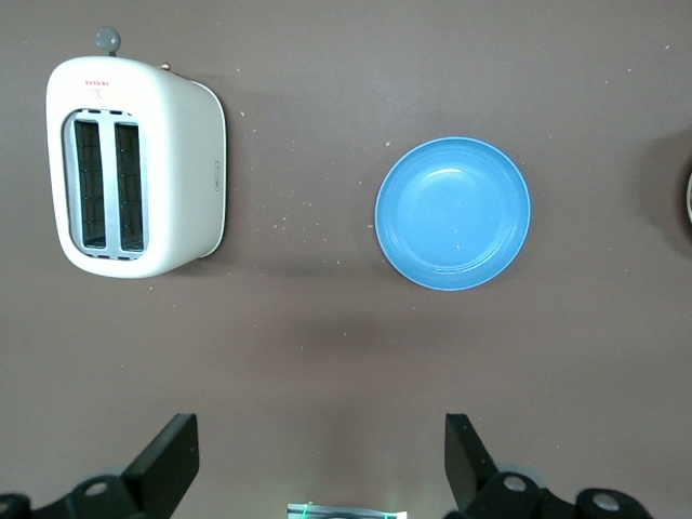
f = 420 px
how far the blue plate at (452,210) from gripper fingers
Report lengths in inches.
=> 17.3
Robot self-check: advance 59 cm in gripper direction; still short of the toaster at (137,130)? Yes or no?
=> No.
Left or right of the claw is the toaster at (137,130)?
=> left
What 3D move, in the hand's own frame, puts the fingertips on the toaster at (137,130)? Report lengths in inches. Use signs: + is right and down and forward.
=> [-8.4, -7.0, 11.5]
